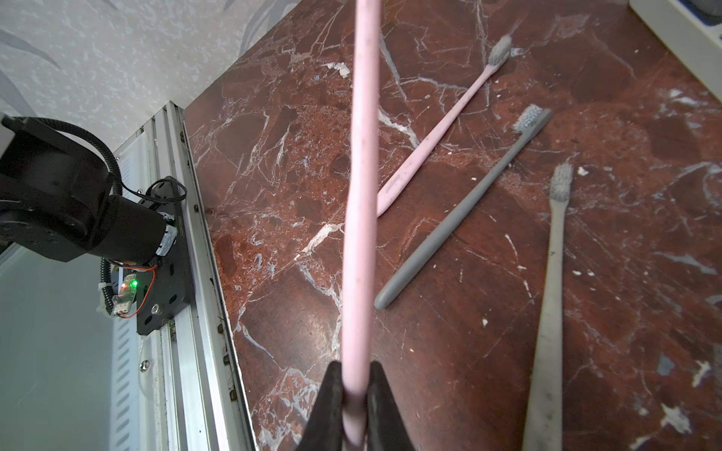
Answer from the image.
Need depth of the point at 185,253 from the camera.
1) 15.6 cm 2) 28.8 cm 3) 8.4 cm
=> 2
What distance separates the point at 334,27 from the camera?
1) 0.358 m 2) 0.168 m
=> 1
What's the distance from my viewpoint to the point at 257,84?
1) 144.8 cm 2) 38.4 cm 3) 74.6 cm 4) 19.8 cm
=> 2
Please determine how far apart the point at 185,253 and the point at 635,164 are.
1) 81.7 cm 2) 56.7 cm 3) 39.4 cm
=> 3
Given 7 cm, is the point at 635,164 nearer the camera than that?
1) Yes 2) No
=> 2
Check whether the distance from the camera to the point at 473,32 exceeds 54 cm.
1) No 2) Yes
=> 1
